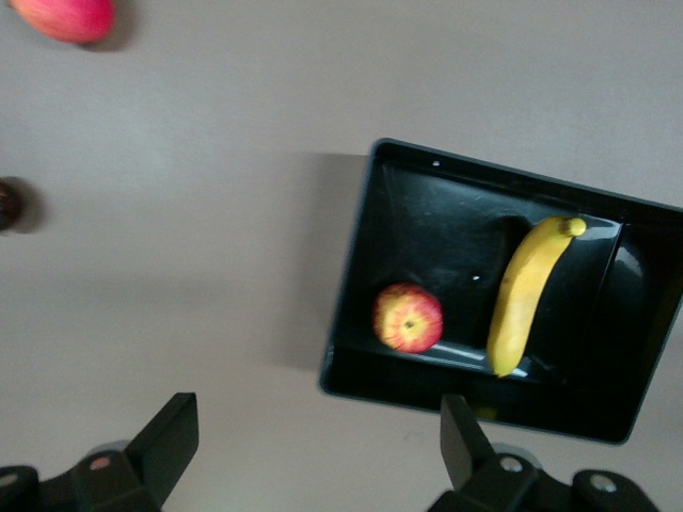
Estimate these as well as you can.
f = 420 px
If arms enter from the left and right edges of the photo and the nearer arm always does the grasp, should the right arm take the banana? Yes.
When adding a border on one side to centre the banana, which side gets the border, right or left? Right.
